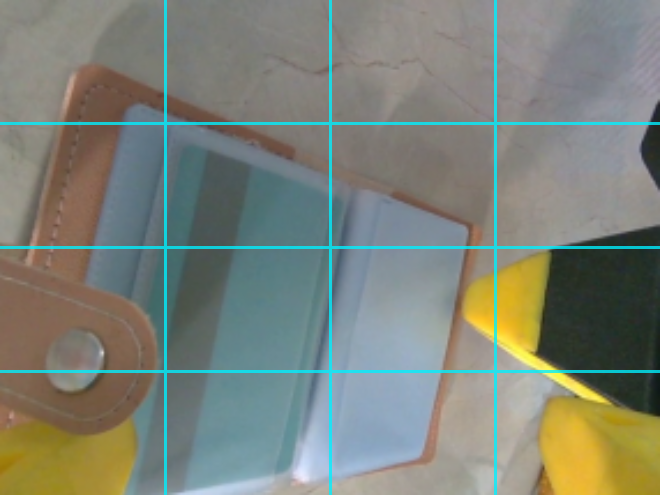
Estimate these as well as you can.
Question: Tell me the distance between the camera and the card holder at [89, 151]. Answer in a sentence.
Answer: That's 9.6cm.

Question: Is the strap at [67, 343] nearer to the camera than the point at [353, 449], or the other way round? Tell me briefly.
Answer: Closer: the strap at [67, 343]

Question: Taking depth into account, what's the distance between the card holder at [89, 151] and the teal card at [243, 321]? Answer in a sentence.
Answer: I'd say 5.4cm.

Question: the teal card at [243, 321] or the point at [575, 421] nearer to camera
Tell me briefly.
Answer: Closer: the point at [575, 421]

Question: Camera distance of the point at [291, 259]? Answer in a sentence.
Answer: I'd estimate 12.6cm.

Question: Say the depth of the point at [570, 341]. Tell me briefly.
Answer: Estimated at 13.6cm.

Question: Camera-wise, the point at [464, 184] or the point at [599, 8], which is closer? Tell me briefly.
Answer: Going with the point at [464, 184].

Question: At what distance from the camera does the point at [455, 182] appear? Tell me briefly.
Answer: 19.1cm.

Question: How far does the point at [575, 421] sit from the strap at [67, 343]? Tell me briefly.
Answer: Around 8.8cm, point to point.

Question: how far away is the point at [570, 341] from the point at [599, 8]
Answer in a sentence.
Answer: I get 24.2cm.

